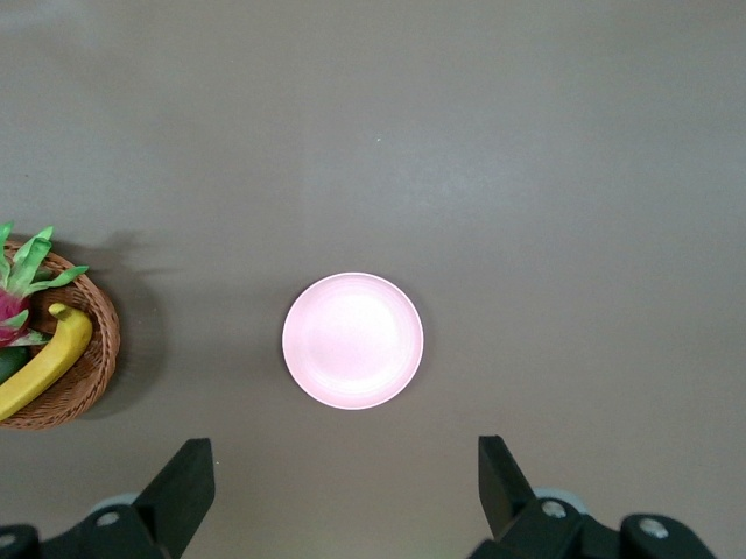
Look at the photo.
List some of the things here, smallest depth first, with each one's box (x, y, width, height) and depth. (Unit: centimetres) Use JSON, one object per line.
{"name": "pink dragon fruit", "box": [0, 222, 87, 126], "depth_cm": 53.7}
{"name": "yellow banana", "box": [0, 303, 92, 117], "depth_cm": 58.4}
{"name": "brown wicker basket", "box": [0, 241, 120, 189], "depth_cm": 61.8}
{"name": "pink plate", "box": [282, 273, 141, 137], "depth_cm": 64.7}

